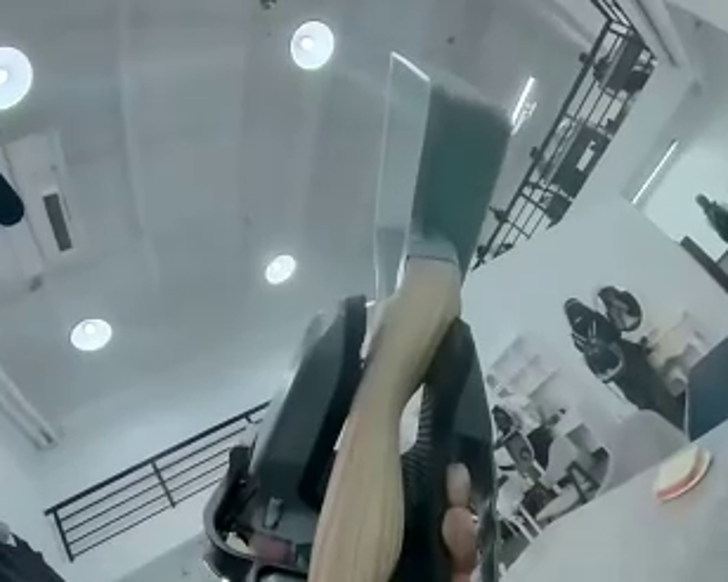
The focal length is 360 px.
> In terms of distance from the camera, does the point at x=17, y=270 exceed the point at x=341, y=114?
no
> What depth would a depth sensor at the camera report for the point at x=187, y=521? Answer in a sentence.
Looking through the camera, the point at x=187, y=521 is about 10 feet away.
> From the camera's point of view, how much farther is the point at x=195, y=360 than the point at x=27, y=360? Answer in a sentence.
With the point at x=27, y=360 set to zero depth, the point at x=195, y=360 sits at 6 feet.
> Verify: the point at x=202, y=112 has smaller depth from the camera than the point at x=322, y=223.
yes
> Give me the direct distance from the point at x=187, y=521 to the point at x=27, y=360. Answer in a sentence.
The real-world distance between the point at x=187, y=521 and the point at x=27, y=360 is approximately 9 feet.
